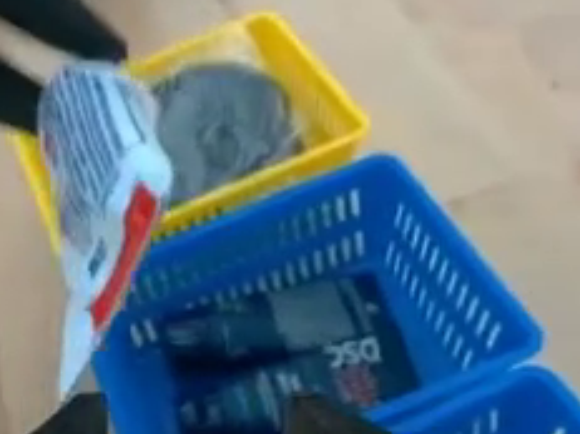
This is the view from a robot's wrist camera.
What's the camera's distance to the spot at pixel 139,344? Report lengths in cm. ~37 cm
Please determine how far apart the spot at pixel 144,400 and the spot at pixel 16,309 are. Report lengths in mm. ~100 mm
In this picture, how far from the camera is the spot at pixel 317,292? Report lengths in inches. ~15 in
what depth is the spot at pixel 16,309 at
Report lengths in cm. ~40 cm
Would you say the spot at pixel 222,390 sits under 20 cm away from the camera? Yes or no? no
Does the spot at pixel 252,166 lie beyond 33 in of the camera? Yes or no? no
